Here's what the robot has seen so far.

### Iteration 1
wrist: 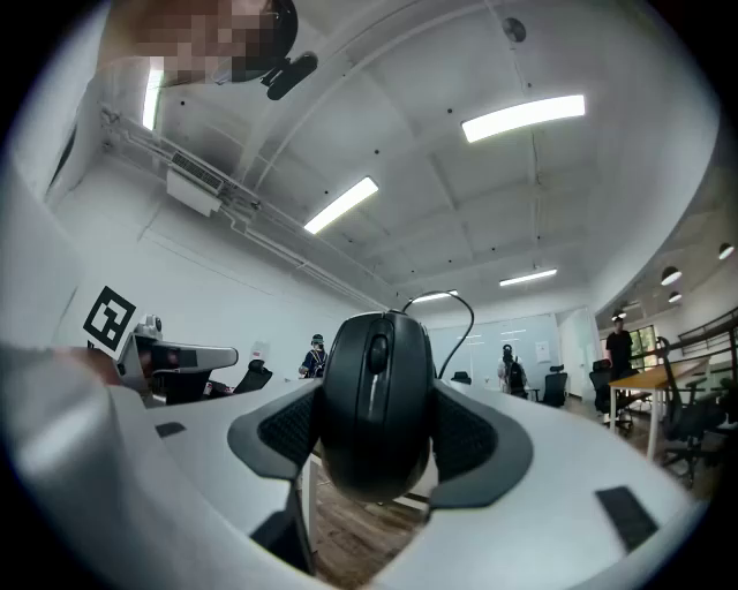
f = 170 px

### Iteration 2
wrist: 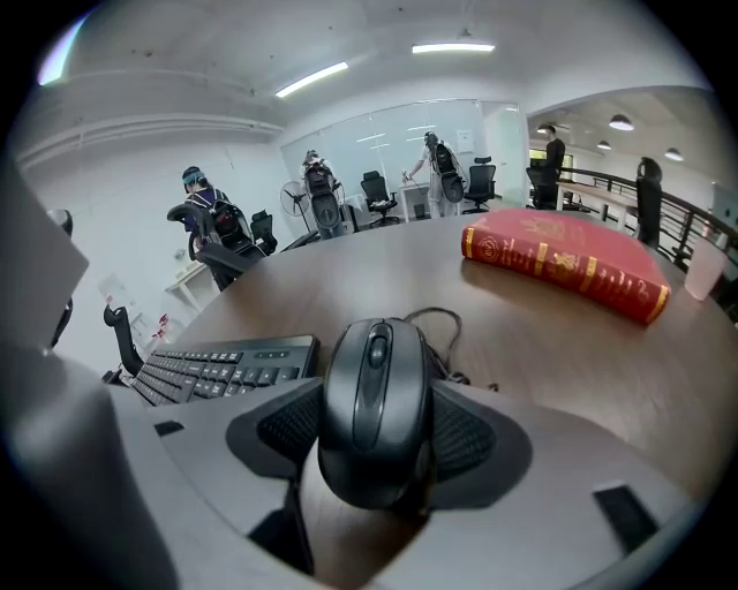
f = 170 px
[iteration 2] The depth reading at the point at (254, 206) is 9.2 ft.
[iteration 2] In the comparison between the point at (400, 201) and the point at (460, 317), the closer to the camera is the point at (460, 317).
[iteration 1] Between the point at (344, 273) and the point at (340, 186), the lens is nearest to the point at (340, 186).
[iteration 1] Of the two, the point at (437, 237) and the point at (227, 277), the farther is the point at (437, 237).
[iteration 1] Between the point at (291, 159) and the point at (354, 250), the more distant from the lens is the point at (354, 250).
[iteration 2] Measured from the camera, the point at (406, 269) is 0.9 ft away.
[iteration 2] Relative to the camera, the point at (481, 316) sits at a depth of 0.5 ft.
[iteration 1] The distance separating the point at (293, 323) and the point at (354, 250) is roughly 7.2 ft.
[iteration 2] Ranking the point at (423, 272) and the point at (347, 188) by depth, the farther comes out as the point at (347, 188).
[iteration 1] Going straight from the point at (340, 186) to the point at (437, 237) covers 7.1 ft.
